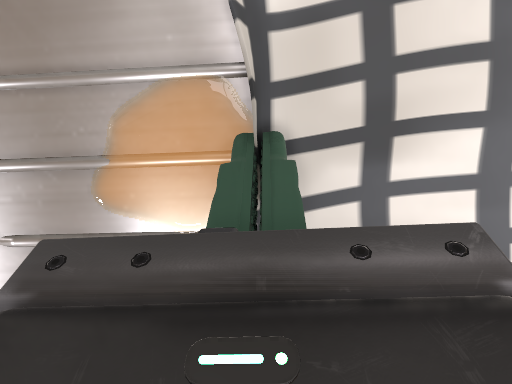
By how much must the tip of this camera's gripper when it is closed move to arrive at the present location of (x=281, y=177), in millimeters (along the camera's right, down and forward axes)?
(8, 16, -42)

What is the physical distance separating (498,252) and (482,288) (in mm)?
12

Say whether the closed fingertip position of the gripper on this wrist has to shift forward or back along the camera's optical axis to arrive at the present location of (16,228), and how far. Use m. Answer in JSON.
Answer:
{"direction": "forward", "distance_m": 0.025}

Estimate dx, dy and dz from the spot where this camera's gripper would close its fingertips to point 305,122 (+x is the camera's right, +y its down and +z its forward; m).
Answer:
(0.023, -0.014, 0.000)

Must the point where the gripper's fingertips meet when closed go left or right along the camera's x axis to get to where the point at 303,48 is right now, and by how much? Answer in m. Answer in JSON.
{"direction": "right", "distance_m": 0.021}

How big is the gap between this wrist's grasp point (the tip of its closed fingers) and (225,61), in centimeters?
4.9

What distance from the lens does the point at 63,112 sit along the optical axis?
0.173 metres

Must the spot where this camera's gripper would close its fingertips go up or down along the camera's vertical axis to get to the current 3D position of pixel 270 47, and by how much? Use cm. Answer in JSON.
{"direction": "up", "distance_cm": 4.9}

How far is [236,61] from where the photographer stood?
6.43 inches

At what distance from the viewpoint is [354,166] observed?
0.542ft

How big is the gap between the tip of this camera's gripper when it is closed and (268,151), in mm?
24

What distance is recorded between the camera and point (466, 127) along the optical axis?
0.522 ft

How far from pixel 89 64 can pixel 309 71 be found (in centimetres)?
11.6

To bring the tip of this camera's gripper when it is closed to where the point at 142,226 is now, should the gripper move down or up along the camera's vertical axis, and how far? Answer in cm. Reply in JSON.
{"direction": "down", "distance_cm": 4.2}

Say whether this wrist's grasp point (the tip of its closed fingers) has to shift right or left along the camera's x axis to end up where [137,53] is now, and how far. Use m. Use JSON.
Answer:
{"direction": "left", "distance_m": 0.064}

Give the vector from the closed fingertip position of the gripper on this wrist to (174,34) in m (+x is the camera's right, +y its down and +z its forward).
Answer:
(-0.044, -0.059, 0.000)

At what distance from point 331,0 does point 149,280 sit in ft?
0.494

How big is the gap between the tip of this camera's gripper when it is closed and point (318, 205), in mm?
43

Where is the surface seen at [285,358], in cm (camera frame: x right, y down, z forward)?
(0.5, 2.7, 5.1)

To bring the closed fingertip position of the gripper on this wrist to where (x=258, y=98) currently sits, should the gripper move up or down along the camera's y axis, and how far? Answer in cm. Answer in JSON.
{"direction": "up", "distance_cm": 2.3}
